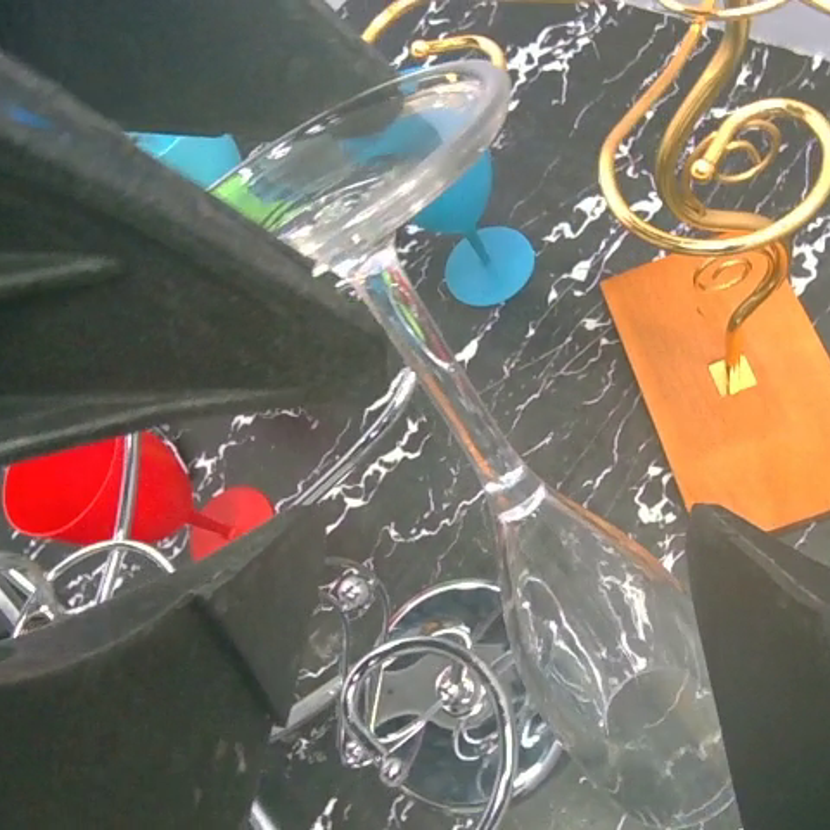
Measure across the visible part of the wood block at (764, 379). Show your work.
Real span: about 11.8 cm
Endpoints: (655, 421), (827, 355)
Apparent span = sqrt((827 - 655)^2 + (421 - 355)^2) = 184 px
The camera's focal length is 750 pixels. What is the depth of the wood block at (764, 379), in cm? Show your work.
Distance = focal length * real span / apparent span = 750 * 11.8 / 184 = 48.1 cm
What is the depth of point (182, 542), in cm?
58.8
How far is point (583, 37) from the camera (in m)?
0.68
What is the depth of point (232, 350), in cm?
9.3
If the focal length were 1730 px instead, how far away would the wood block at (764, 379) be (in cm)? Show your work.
Distance = focal length * real span / apparent span = 1730 * 11.8 / 184 = 110.9 cm
